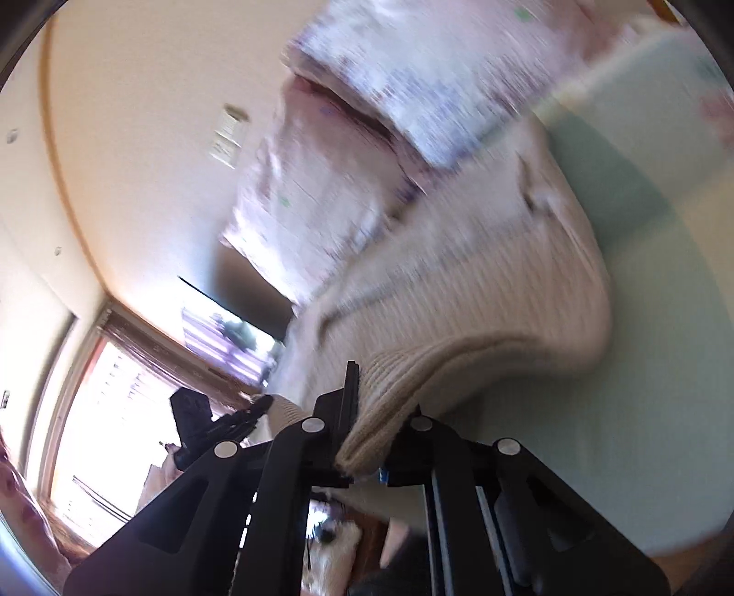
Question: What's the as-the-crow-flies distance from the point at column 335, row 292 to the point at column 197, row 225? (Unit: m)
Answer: About 0.656 meters, straight-line.

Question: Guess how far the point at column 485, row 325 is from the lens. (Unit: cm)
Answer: The camera is 21.3 centimeters from the point at column 485, row 325.

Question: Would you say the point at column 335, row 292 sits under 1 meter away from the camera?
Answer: Yes

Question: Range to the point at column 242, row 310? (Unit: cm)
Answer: It's about 126.9 centimeters away.

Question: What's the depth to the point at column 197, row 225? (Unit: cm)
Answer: That's 88.6 centimeters.

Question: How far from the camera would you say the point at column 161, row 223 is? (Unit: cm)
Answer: The depth is 92.4 centimeters.

